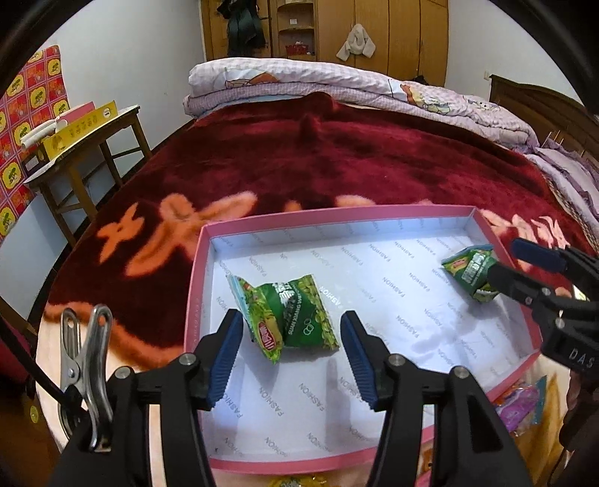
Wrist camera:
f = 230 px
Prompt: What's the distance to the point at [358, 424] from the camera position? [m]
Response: Looks like 0.11 metres.

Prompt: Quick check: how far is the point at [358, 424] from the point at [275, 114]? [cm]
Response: Around 65 centimetres, point to point.

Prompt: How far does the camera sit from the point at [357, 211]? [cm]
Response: Approximately 19 centimetres.

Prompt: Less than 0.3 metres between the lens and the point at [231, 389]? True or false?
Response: true

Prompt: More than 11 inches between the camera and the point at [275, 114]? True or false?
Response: true

